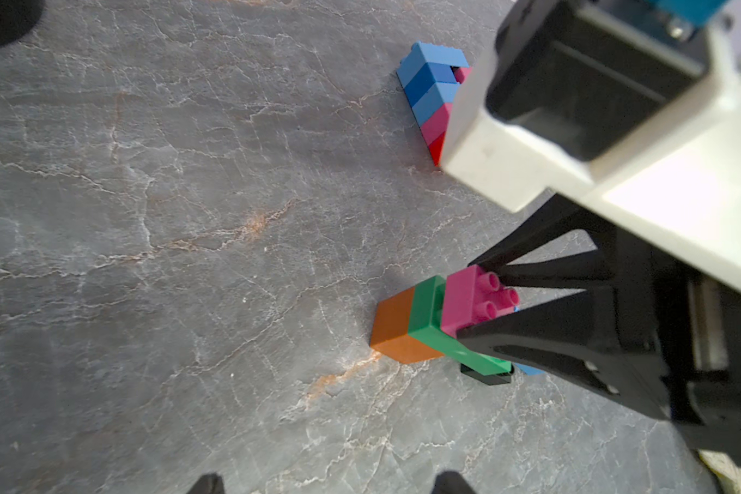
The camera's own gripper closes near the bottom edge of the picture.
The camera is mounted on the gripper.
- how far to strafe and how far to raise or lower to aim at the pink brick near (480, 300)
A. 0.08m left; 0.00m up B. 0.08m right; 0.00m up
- B
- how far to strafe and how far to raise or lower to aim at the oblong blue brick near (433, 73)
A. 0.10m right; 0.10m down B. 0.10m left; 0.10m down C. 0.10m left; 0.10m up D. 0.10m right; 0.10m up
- D
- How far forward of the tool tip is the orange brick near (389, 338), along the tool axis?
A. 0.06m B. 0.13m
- B
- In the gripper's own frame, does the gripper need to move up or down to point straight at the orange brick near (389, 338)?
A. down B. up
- A
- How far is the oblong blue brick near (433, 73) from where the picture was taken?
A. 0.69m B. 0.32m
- B
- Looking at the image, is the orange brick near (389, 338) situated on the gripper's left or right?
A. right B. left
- A
